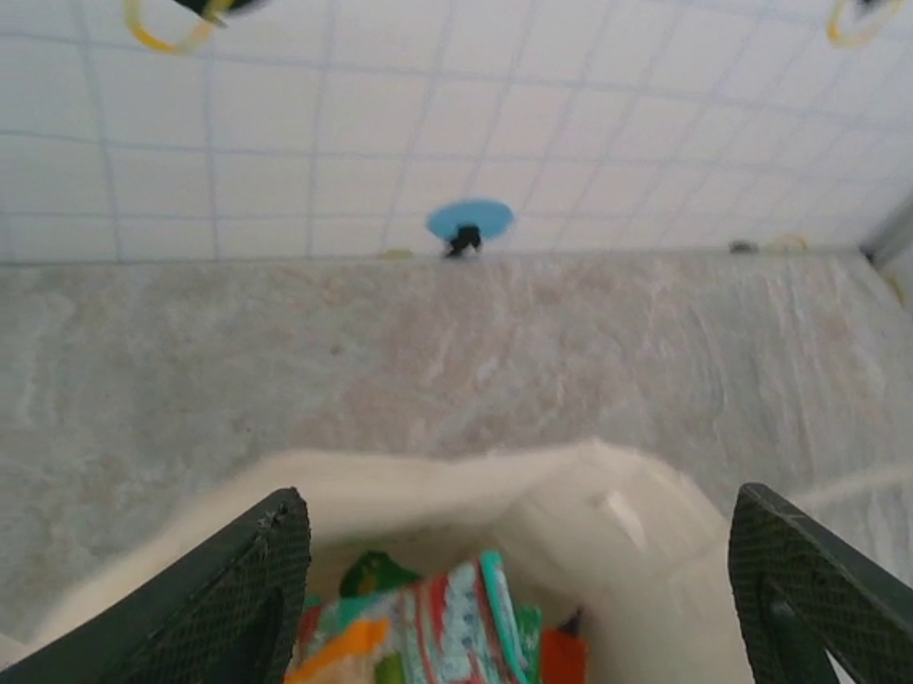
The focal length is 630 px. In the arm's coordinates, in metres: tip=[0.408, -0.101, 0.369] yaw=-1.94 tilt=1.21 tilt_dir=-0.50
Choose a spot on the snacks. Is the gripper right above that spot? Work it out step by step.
Snacks: pixel (430, 630)
Spot straight below the gripper: below the image
Gap right in the image ≈ 0.021 m
Gap up in the image ≈ 0.023 m
Image right, in the arm's axes = (cos(yaw), sin(yaw)) = (cos(-1.94), sin(-1.94)) = (-0.361, -0.933)
Image up, in the arm's axes = (-sin(yaw), cos(yaw)) = (0.933, -0.361)
Move = gap right × image right + gap up × image up = 0.021 × (-0.361, -0.933) + 0.023 × (0.933, -0.361) = (0.014, -0.028) m
New position = tip + move = (0.408, -0.101) + (0.014, -0.028) = (0.422, -0.129) m
Distance to move = √(0.014² + (-0.028)²) = 0.031 m
Lined up (within 0.02 m)? 0.031 ≥ 0.02, so no
